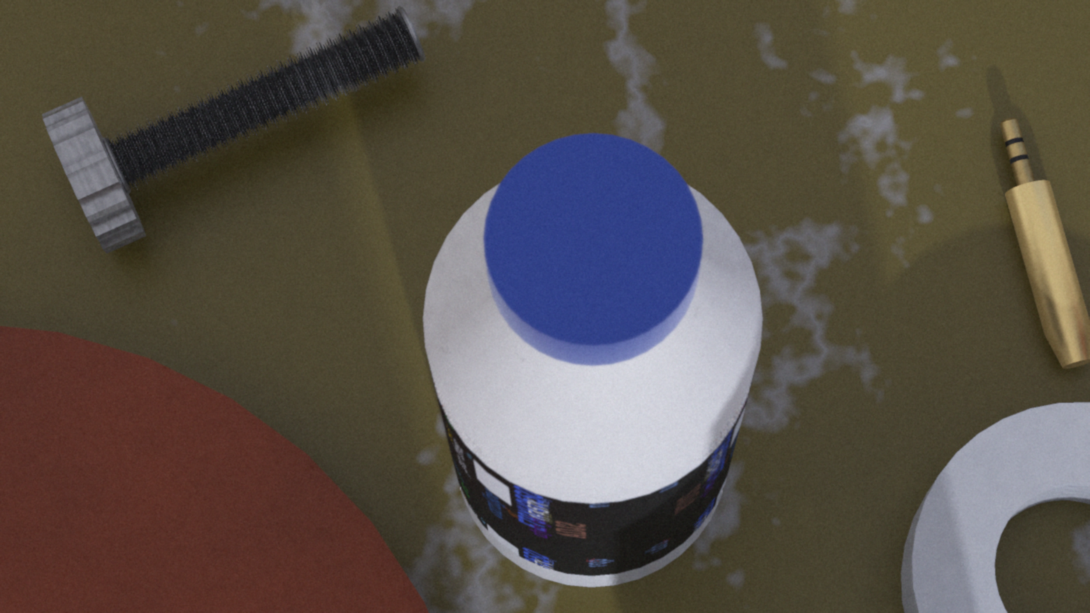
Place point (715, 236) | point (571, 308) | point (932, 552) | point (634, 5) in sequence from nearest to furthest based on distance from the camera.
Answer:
point (571, 308)
point (715, 236)
point (932, 552)
point (634, 5)

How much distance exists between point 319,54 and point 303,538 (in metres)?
0.092

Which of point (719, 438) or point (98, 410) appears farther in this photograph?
point (98, 410)

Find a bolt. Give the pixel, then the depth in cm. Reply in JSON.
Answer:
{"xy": [214, 121], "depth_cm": 54.9}

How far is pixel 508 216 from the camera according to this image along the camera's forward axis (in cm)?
39.9

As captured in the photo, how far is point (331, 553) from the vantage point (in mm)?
531

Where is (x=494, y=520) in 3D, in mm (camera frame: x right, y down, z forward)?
(-9, 37, 509)

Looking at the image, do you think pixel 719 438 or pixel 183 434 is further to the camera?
pixel 183 434

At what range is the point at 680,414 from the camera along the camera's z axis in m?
0.430

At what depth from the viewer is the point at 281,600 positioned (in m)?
0.533

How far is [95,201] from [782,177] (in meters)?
0.131

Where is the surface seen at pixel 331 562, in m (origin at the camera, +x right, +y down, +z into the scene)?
(-0.039, 0.046, 0.531)

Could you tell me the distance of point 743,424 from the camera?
1.812ft

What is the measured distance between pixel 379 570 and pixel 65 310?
0.084 meters

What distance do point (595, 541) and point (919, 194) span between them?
0.114 m

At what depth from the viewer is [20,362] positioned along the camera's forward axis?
0.539 m

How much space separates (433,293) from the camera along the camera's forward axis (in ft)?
1.452

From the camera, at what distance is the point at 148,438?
21.17 inches
